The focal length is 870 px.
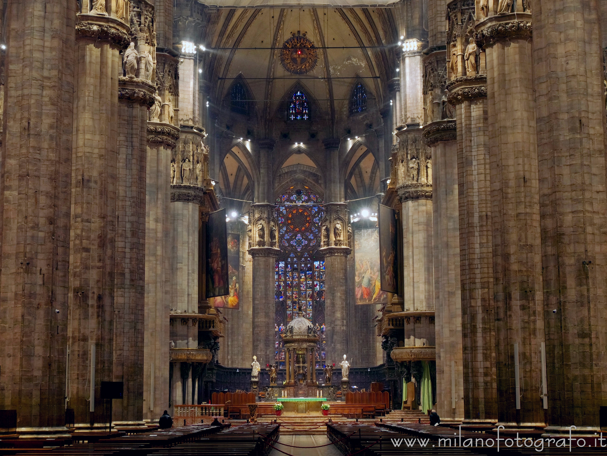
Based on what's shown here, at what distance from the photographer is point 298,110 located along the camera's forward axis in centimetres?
7000

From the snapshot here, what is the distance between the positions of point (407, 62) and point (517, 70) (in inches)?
936

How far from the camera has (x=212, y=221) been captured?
161 ft

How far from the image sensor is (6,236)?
1870cm

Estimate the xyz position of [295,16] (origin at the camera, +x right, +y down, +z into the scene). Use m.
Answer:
(-0.63, -15.72, 64.81)

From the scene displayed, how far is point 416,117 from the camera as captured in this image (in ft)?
152

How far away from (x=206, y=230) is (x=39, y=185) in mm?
30706

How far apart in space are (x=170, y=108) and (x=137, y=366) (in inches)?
558

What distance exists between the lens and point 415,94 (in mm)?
46722

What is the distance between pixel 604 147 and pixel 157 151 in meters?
23.5

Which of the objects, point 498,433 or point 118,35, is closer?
point 498,433

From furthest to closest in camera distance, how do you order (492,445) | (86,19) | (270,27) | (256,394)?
(270,27), (256,394), (86,19), (492,445)

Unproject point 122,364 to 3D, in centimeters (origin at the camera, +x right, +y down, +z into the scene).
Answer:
(-566, 426, 2723)

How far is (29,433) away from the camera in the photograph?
17.9 meters

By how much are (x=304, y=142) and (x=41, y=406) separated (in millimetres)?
52054

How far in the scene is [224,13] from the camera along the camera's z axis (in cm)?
5909

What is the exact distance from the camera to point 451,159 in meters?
36.4

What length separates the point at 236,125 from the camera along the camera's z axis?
6625 cm

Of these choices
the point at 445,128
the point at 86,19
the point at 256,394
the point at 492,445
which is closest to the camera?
the point at 492,445

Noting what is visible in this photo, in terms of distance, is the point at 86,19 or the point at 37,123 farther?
the point at 86,19

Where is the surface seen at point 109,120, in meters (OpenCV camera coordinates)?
(-5.59, -3.08, 25.00)

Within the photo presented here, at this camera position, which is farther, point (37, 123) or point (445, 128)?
point (445, 128)

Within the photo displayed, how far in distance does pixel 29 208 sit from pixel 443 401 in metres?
21.0
